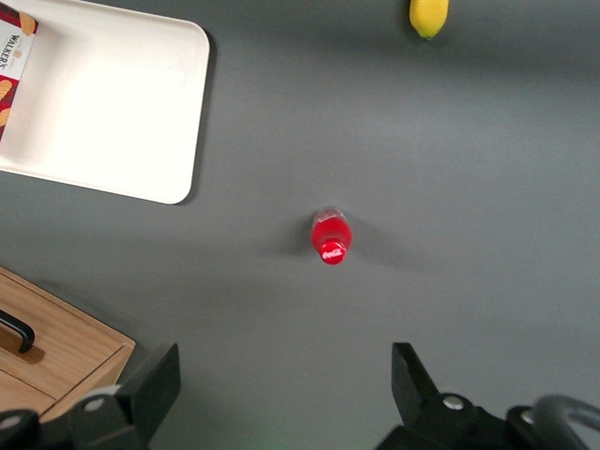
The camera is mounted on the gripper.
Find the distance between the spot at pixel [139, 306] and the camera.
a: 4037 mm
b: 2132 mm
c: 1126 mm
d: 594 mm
d
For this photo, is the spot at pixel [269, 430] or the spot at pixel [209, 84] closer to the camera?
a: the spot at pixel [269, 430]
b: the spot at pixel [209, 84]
b
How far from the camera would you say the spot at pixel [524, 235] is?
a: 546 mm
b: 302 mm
a
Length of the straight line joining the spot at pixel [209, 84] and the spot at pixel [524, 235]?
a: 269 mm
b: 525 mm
b
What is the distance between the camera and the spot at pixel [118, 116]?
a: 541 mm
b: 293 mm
a
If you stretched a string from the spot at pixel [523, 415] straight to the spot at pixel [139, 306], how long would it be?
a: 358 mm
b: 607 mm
b
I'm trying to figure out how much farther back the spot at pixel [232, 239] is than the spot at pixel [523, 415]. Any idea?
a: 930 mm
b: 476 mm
b
